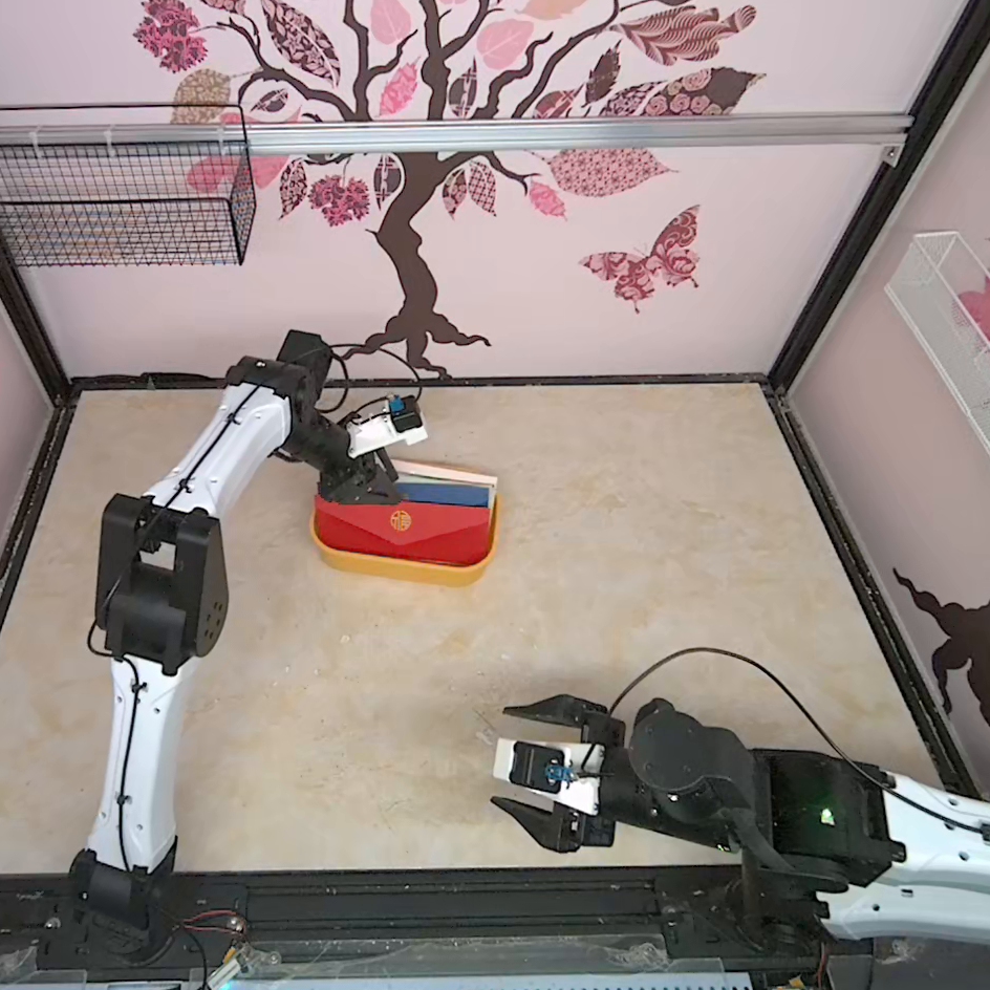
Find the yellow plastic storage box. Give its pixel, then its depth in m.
(351, 561), 0.964 m
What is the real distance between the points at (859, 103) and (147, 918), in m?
1.19
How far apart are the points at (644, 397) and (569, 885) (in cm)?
71.7
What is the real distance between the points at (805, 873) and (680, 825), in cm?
8.4
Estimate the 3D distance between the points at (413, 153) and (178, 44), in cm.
31.3
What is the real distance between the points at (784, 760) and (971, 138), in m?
0.80
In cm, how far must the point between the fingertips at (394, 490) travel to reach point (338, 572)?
14.1
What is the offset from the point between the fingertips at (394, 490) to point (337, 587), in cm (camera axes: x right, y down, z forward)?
-7.5, 13.1, 5.1
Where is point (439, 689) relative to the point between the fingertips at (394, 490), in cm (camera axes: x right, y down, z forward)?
5.4, 23.8, -3.5
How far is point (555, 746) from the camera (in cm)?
58.1
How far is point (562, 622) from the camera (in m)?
0.97
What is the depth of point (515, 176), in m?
1.02
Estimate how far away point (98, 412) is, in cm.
122.0
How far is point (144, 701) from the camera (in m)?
0.62
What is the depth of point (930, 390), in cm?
87.4
